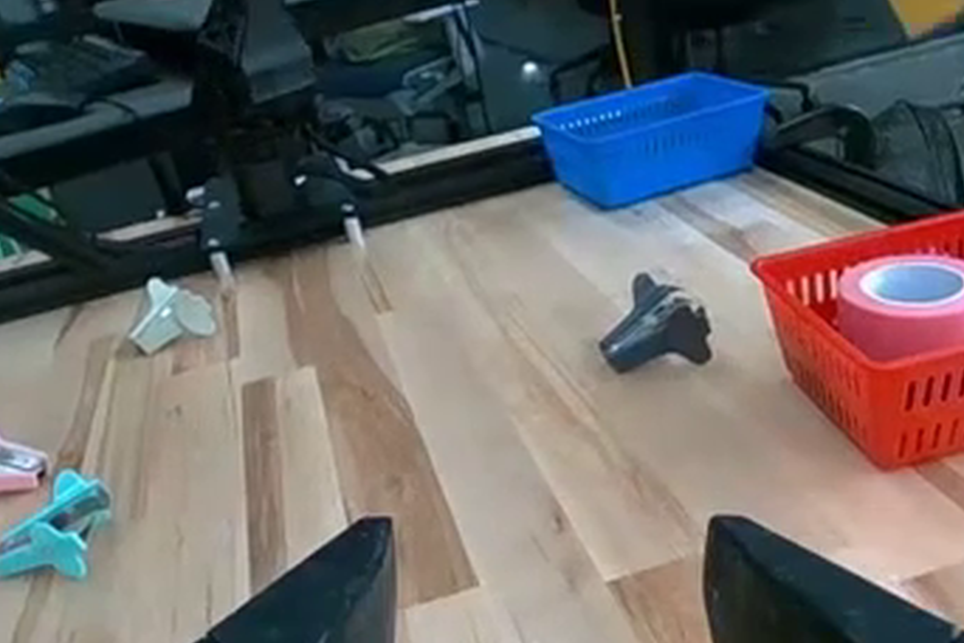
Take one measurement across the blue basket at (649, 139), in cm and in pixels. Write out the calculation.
Real span ≈ 15.7 cm
Opposite edges: (555, 166), (762, 111)
Apparent span = √((762 - 555)² + (166 - 111)²) = 214 px
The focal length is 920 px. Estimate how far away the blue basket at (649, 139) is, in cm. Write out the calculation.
Depth = focal length · real span / apparent span = 920 · 15.7 / 214 = 67.5 cm
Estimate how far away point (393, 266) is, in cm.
66.3
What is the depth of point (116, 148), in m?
1.063
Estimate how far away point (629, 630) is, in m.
0.316
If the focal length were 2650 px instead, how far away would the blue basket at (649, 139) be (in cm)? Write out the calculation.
Depth = focal length · real span / apparent span = 2650 · 15.7 / 214 = 194.4 cm
